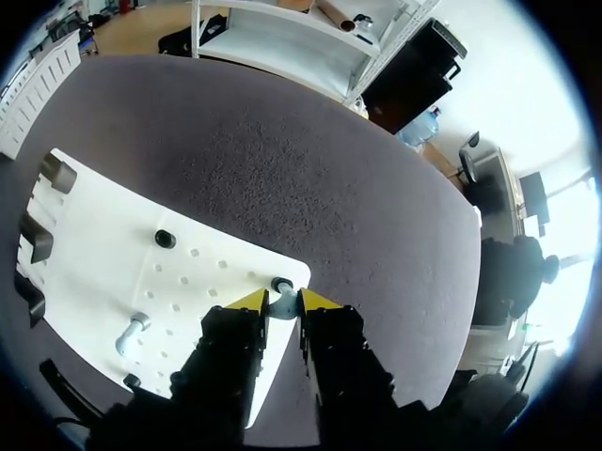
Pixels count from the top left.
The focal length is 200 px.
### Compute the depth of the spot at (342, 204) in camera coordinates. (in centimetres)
Roughly 16.4 cm.

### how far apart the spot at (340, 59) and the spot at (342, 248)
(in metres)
About 1.678 m.

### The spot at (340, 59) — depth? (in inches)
Estimated at 45.8 in.

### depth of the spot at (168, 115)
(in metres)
The depth is 0.136 m.

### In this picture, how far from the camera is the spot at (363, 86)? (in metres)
0.935 m, roughly.

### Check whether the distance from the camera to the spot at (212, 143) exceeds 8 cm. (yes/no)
yes

